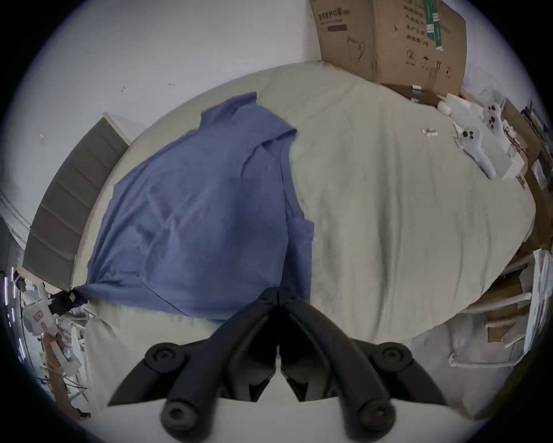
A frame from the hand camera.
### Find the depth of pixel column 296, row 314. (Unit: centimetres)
7.3 centimetres

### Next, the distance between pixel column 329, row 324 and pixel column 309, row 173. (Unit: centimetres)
18.7 centimetres

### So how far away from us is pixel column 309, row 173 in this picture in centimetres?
21.1 centimetres

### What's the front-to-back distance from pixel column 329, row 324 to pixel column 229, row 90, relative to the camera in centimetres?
48.9 centimetres

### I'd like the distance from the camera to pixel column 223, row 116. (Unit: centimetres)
35.2 centimetres

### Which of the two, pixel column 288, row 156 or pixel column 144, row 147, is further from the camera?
Pixel column 144, row 147

